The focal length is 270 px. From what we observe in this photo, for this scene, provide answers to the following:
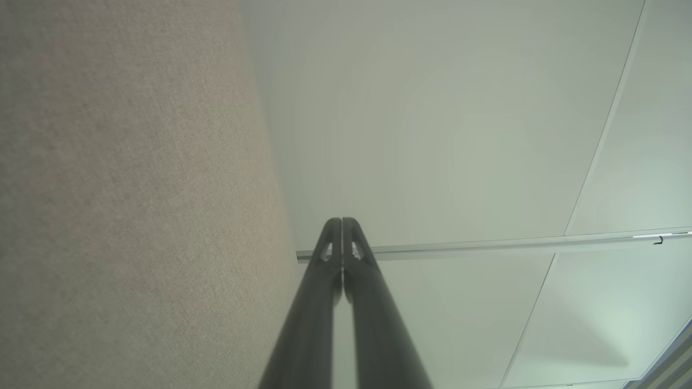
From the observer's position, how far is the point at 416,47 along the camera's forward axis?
1.558ft

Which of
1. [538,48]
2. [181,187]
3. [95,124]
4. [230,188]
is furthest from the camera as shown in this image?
[538,48]

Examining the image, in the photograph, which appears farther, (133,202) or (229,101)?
(229,101)

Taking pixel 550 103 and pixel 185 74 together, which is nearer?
pixel 185 74

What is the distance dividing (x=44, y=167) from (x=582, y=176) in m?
0.80

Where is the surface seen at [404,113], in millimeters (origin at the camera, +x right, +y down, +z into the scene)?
(121, -150, 529)

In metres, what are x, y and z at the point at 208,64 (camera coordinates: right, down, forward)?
(-0.126, -0.117, 0.245)

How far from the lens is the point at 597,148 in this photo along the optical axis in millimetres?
537

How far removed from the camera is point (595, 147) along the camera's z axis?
535 mm

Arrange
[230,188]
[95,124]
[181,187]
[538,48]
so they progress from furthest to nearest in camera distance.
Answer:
[538,48], [230,188], [181,187], [95,124]

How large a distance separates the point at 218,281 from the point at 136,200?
11.5 cm

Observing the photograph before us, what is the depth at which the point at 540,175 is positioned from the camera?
56.3 cm

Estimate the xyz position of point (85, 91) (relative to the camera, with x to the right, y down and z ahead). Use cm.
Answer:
(-13.4, -5.1, 13.2)

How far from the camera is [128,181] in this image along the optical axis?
158 mm

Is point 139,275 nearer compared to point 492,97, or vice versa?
point 139,275

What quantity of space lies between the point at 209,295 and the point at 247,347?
0.11 meters

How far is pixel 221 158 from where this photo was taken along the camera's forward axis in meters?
0.26

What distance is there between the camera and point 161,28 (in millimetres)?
185

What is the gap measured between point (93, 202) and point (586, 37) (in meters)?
0.70

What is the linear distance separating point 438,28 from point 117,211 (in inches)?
20.65

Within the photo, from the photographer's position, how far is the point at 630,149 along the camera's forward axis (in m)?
0.54

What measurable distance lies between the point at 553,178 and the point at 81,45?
0.74 metres

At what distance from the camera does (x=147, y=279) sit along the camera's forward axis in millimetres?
169
